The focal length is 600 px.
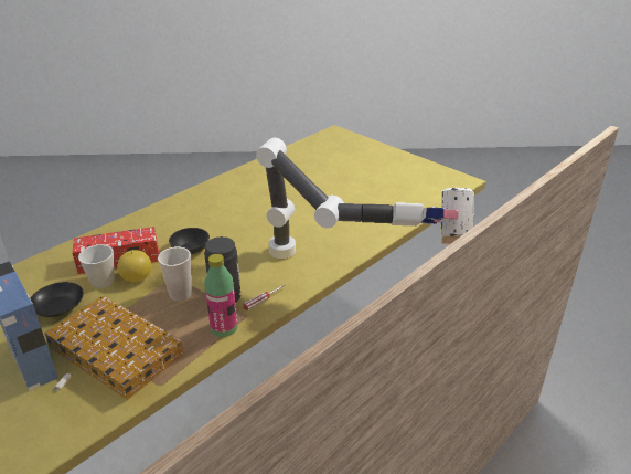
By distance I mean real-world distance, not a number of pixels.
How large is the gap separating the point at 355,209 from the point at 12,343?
0.733 meters

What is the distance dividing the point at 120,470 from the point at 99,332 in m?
0.860

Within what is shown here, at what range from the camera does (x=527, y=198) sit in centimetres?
127.0

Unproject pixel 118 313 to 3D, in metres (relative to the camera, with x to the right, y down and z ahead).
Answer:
(-0.434, 0.168, 1.318)

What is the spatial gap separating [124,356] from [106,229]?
57.5 cm

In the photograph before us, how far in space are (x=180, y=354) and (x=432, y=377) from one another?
1.757ft

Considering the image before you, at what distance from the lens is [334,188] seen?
186.7cm

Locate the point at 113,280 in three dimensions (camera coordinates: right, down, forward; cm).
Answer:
(-49.9, 10.6, 147.4)

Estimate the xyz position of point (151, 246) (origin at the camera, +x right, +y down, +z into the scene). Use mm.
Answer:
(-417, 25, 1520)

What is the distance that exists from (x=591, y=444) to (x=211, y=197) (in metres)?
1.481

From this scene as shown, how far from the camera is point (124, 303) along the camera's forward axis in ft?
4.634

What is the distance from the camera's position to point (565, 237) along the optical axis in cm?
158.9

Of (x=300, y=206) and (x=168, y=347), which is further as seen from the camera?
(x=300, y=206)

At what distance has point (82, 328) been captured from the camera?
4.189 feet

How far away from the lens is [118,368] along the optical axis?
1181 millimetres

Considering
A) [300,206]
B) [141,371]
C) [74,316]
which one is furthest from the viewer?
[300,206]

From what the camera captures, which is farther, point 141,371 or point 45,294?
point 45,294

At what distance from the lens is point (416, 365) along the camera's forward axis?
1.177 meters

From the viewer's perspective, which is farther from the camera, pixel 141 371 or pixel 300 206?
pixel 300 206

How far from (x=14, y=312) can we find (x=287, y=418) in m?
0.563

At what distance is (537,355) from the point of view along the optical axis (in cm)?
187.1

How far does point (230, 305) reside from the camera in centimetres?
127.8

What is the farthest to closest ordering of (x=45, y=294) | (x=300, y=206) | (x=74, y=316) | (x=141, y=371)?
(x=300, y=206) > (x=45, y=294) > (x=74, y=316) > (x=141, y=371)
